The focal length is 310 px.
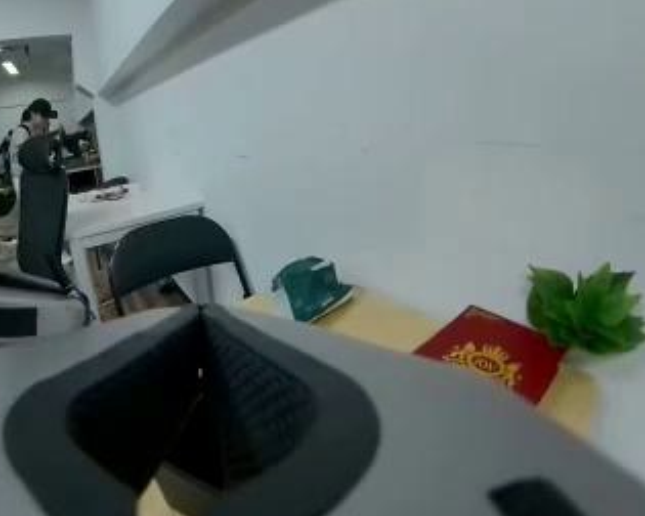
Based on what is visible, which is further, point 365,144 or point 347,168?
point 347,168

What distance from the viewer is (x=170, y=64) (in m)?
1.05

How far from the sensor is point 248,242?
1048 mm

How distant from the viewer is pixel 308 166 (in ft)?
2.38

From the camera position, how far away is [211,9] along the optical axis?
71.4 cm

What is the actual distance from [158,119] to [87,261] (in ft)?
2.82

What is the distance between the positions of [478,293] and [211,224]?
841mm

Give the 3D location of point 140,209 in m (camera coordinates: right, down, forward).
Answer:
(-0.761, -0.172, 1.158)

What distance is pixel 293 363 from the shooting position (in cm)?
7.8

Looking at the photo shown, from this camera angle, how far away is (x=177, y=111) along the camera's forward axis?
114.5 centimetres

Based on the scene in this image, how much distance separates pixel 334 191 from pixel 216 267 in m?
0.83

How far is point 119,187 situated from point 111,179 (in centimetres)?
143.6

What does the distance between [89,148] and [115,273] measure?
10.299ft

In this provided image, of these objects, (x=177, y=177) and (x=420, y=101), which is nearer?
(x=420, y=101)

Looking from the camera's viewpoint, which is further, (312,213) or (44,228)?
(44,228)

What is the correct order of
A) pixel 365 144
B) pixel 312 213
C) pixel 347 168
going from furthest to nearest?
pixel 312 213, pixel 347 168, pixel 365 144

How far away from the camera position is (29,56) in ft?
7.45

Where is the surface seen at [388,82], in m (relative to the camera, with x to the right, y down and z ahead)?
(0.133, -0.293, 0.509)

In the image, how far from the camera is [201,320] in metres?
0.10

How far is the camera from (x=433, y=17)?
407 mm

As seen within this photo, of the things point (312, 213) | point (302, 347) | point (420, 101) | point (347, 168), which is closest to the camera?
point (302, 347)

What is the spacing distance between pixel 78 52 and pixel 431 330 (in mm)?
3192

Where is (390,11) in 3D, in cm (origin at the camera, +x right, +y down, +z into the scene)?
(14.9, -39.6, 44.0)
